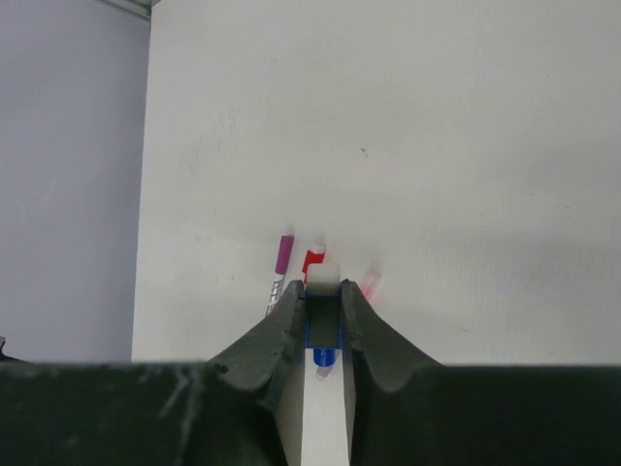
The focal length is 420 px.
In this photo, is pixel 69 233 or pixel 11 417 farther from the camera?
pixel 69 233

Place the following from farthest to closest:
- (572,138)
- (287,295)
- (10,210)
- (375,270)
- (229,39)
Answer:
(10,210) → (229,39) → (375,270) → (572,138) → (287,295)

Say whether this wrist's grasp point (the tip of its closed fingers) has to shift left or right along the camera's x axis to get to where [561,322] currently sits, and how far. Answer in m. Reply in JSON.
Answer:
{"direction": "right", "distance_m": 0.151}

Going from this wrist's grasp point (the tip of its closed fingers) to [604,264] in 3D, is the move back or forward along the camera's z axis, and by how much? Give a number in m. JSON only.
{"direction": "forward", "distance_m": 0.089}

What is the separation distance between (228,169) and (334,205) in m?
0.190

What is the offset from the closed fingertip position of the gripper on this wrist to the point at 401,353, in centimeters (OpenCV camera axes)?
(1.2, 0.4, -6.9)

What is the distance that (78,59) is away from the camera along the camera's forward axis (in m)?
0.723

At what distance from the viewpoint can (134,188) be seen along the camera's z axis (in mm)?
804

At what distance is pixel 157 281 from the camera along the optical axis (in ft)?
2.164

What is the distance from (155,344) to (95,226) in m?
0.255

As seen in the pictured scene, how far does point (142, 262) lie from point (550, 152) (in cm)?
62.4

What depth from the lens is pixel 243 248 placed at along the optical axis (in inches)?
19.63

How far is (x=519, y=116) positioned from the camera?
277mm

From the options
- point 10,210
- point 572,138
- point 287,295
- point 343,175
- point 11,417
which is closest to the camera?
point 11,417

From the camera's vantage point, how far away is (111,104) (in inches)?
30.12

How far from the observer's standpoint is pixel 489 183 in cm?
28.9

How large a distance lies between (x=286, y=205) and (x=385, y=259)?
0.454 ft

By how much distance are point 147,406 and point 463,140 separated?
0.311m

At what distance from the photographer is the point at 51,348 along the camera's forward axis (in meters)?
0.721

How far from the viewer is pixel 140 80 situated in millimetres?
798

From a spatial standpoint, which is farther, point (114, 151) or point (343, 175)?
point (114, 151)

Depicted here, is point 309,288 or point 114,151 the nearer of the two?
point 309,288

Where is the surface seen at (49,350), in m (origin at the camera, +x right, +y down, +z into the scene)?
(-0.439, 0.199, 0.718)

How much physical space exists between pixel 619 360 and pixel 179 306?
0.524 metres

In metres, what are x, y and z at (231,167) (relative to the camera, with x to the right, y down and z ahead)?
(-0.097, -0.081, 0.524)

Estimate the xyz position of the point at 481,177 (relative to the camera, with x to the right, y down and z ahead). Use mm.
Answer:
(123, -40, 294)

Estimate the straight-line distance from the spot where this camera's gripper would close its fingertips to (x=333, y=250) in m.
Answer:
0.246
